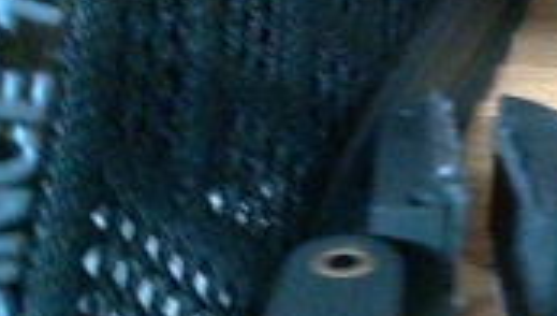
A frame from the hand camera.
In this picture, how far from the camera is the surface at (420, 191)? Round it.
Answer: 3 inches.
How far would I have to move to get from the surface at (468, 11) to the surface at (426, 207) in a straight line? Round it.
Answer: 2 inches.
Work out which of the surface at (468, 11) and the surface at (523, 256) is closer to the camera.
Answer: The surface at (523, 256).
how far away is the surface at (539, 285) from the camera in this shot
Round it.
Answer: 3 inches.
Is the surface at (362, 249) or is the surface at (358, 143) the farther one from the camera?
Answer: The surface at (358, 143).
What is the depth value of the surface at (426, 207)? Round it.
Answer: 3 inches.
